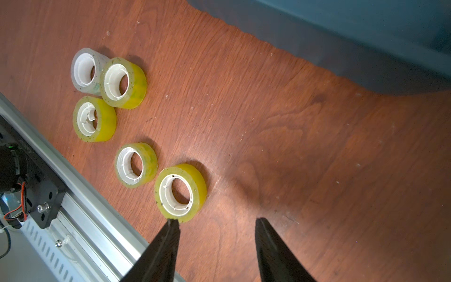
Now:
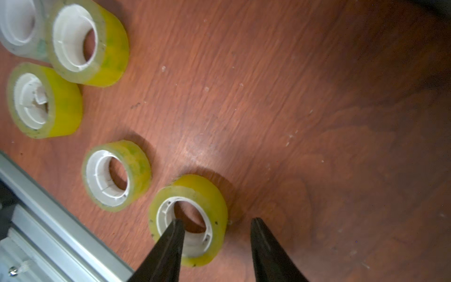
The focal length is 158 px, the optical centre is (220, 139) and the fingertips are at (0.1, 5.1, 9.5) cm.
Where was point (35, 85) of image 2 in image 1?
[89, 109]
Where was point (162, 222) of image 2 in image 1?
[163, 194]
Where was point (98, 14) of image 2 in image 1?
[130, 68]
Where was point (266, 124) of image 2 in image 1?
[228, 128]
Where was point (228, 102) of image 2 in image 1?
[204, 115]
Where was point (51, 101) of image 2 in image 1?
[99, 118]
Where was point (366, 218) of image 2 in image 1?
[292, 187]
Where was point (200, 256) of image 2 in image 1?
[185, 215]
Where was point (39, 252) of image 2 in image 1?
[77, 228]
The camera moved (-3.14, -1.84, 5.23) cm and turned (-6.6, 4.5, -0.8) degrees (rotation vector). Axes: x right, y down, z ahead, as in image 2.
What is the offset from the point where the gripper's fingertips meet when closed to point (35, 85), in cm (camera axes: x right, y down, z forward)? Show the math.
Same point in image 1: (89, 109)
Lens distortion: small
With the camera's turn undone = (89, 109) rotated by (6.6, -4.5, 0.8) degrees = (62, 84)
Shift in x = 62 - 35 = 27 px
Pixels from centre = 62 - 220 = -158 px
Depth = (focal length * move right - pixels from centre * move ahead) / shift = (158 * (-3.14) - (-158) * 5.23) / 27 = (-496.12 - (-826.34)) / 27 = 330.22 / 27 = 12.2 cm
Right of the camera ≈ -14.3 cm
Down from the camera ≈ -3.9 cm
From the fingertips = (right, down, depth) - fingertips = (-14.3, -3.9, 12.2) - (0.1, 5.1, 9.5) = (-14.4, -9.0, 2.7) cm
Between the fingers? no
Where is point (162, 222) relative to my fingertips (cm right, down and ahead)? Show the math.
Same point in image 1: (163, 194)
Lens distortion: small
With the camera's turn undone = (163, 194) rotated by (6.6, -4.5, 0.8) degrees = (150, 175)
Shift in y = 175 - 222 = -47 px
Pixels from centre = 175 - 139 = 36 px
Depth = (focal length * move down - pixels from centre * move ahead) / shift = (158 * (-1.84) - 36 * 5.23) / (-47) = (-290.72 - 188.28) / (-47) = -479 / (-47) = 10.2 cm
Right of the camera ≈ -3.7 cm
Down from the camera ≈ 5.0 cm
From the fingertips = (right, down, depth) - fingertips = (-3.7, 5.0, 10.2) - (0.1, 5.1, 9.5) = (-3.8, -0.1, 0.7) cm
Between the fingers? maybe
